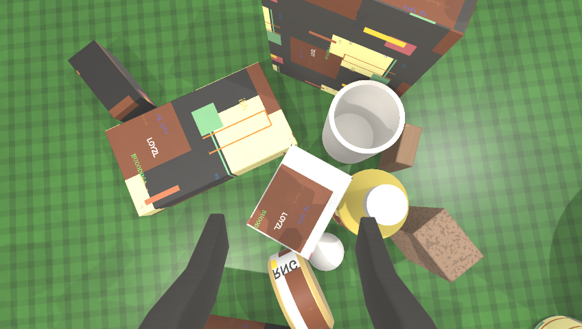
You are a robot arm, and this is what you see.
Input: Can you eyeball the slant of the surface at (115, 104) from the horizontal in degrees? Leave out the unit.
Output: 0
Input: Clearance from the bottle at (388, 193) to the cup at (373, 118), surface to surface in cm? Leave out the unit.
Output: 1.4
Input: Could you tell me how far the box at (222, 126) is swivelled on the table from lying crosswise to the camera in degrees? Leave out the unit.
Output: 25
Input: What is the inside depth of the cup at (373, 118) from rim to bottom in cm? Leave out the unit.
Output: 8.9
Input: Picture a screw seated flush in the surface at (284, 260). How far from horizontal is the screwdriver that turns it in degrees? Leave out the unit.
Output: 31
